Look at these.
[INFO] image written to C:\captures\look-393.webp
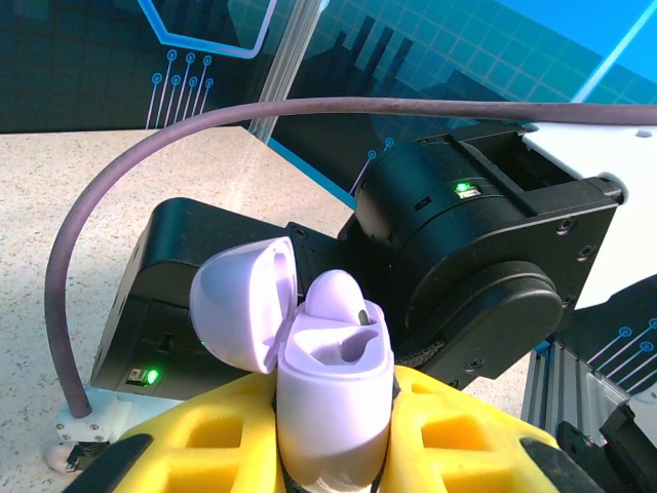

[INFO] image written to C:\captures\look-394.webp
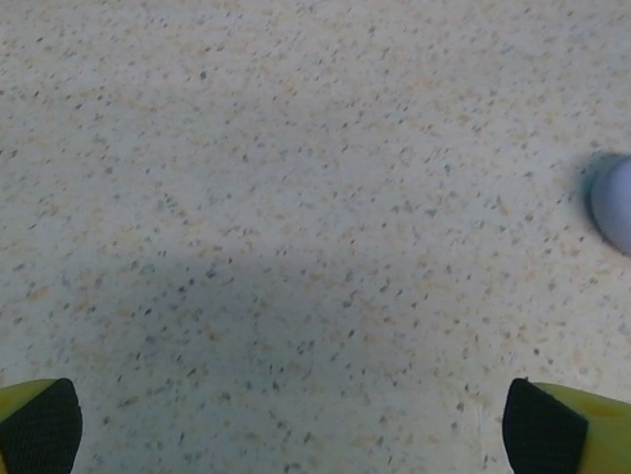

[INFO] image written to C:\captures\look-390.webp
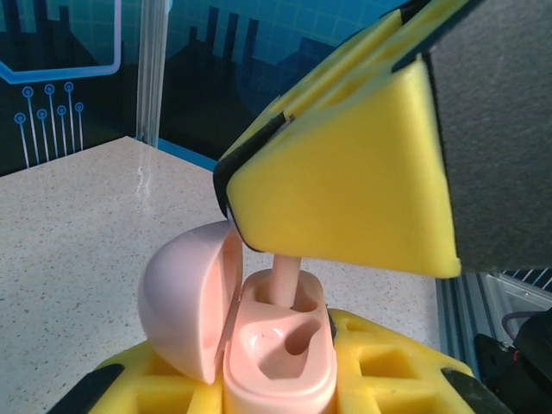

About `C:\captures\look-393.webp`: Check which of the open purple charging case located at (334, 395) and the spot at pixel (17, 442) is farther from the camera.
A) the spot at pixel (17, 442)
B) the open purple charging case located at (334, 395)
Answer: A) the spot at pixel (17, 442)
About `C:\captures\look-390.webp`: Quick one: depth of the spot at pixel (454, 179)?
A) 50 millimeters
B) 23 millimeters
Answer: A) 50 millimeters
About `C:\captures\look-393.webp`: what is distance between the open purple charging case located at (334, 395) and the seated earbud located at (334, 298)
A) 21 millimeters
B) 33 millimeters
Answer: A) 21 millimeters
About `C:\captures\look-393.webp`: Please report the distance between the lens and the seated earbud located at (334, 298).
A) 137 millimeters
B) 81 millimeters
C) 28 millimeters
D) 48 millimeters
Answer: B) 81 millimeters
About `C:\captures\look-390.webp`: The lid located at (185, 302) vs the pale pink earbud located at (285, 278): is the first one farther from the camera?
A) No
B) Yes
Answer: A) No
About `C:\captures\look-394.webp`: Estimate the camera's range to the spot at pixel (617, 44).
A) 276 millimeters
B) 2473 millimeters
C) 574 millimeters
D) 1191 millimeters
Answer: A) 276 millimeters
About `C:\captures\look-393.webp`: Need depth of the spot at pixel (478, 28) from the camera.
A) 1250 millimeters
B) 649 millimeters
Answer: B) 649 millimeters
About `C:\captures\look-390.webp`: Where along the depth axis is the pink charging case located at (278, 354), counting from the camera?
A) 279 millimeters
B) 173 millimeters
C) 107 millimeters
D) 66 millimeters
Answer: D) 66 millimeters
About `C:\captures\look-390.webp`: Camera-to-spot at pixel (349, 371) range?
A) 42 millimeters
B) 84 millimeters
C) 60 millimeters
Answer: C) 60 millimeters
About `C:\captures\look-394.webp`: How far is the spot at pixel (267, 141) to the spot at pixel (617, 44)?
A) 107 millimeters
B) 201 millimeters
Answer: B) 201 millimeters
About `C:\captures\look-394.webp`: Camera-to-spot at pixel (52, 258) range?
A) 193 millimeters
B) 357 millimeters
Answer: A) 193 millimeters
